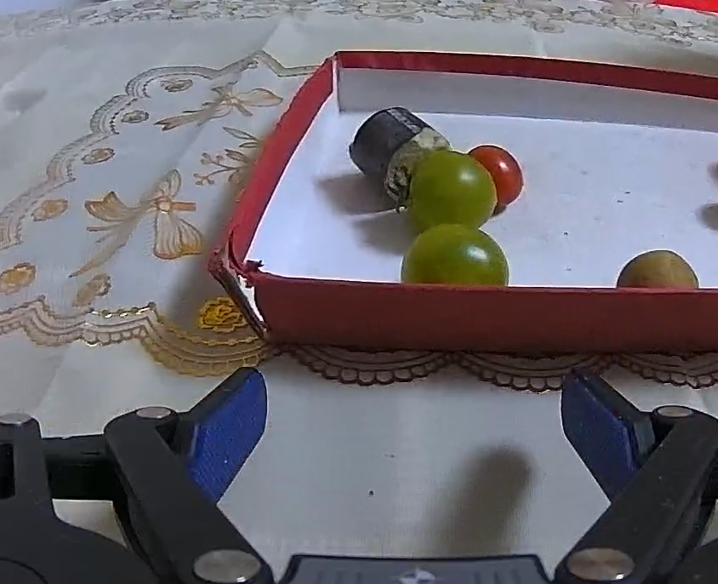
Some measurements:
> If you stretched a string from pixel x=179, y=260 straight to the red tray near x=559, y=314, how long would it be (millimeters)?
140
> Does the camera see the red tray near x=559, y=314 at a greater distance than pixel x=93, y=12?
no
> Estimate depth: pixel x=179, y=260. Use millimeters.
237
> Let me know the depth of pixel x=159, y=502. Use millimeters.
76
